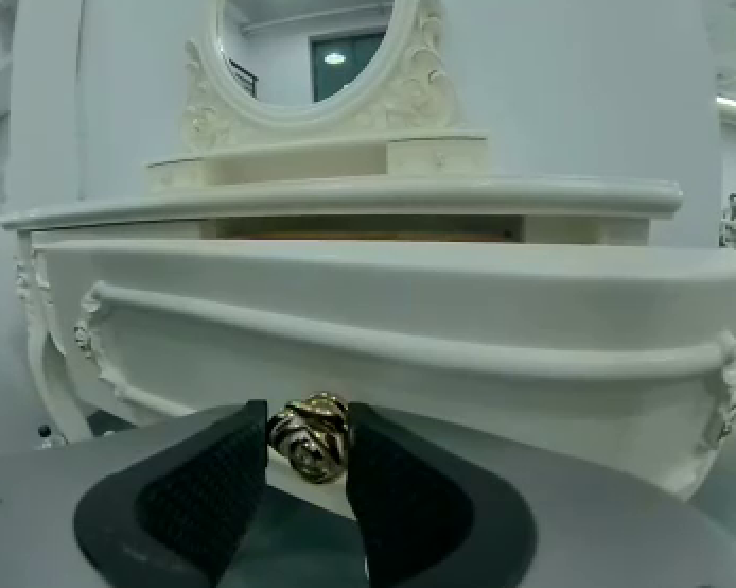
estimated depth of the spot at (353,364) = 114 millimetres
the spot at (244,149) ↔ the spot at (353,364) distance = 590 millimetres
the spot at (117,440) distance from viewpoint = 62 millimetres
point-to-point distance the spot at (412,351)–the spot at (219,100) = 783 millimetres
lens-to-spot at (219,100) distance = 616 millimetres
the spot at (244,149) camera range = 558 millimetres
